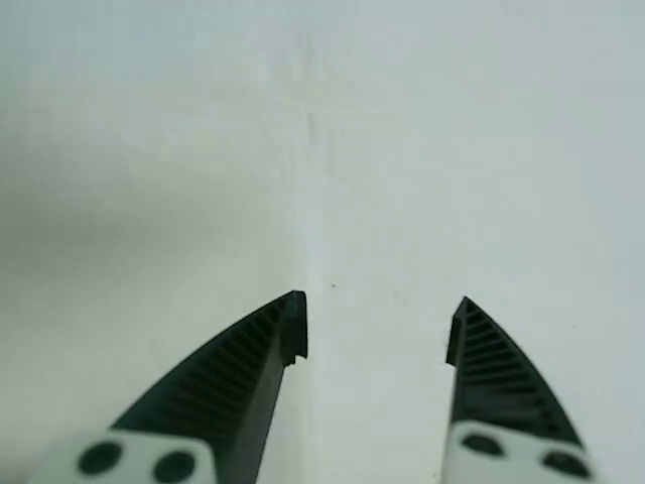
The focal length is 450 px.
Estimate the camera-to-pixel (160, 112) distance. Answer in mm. 214mm
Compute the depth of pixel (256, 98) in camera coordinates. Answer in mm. 221mm
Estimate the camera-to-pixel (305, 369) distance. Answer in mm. 225mm
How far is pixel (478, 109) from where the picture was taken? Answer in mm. 239mm
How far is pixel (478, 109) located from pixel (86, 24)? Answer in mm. 194mm
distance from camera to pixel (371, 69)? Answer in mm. 230mm
